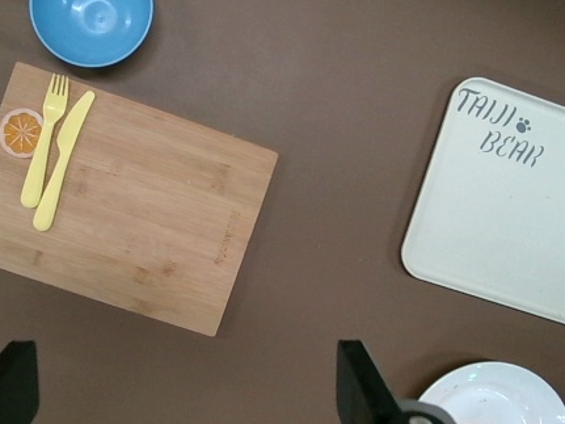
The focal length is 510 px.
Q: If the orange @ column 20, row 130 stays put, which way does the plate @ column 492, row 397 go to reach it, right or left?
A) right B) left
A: B
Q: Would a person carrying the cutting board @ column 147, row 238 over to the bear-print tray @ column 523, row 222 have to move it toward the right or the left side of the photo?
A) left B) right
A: B
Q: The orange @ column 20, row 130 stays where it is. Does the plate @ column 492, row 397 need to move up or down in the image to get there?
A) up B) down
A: A
